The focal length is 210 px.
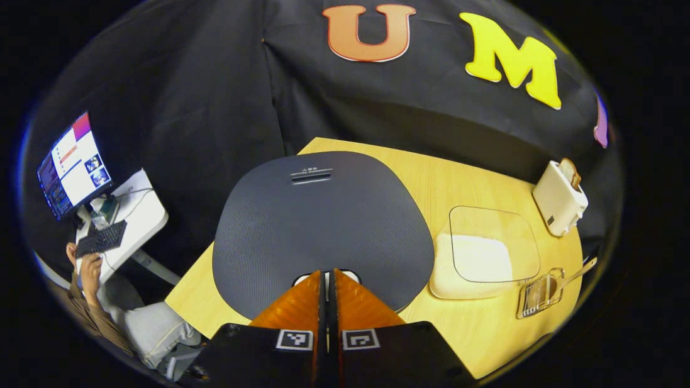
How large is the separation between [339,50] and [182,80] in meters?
0.565

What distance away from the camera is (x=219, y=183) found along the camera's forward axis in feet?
2.496

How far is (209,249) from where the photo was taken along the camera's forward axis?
1.053 feet

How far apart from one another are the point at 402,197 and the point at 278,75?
0.731 meters

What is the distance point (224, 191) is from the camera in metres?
0.795

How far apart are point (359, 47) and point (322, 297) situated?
67.2 centimetres

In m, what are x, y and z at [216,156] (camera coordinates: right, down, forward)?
(-0.526, -0.178, 0.686)

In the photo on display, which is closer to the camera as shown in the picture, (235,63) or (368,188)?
(368,188)

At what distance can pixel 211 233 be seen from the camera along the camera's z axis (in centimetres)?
85.5

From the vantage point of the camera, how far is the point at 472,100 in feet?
1.358

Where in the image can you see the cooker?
(321, 223)

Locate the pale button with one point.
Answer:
(304, 276)

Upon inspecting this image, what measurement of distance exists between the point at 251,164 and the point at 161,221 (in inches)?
20.38

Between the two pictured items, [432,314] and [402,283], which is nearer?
[402,283]

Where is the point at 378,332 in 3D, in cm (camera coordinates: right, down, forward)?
(1.5, 6.3, 6.2)

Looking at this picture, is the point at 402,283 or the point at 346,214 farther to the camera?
the point at 346,214

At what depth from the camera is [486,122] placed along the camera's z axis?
0.432 meters

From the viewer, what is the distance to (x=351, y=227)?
0.564ft

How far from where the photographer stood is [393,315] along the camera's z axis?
0.081m
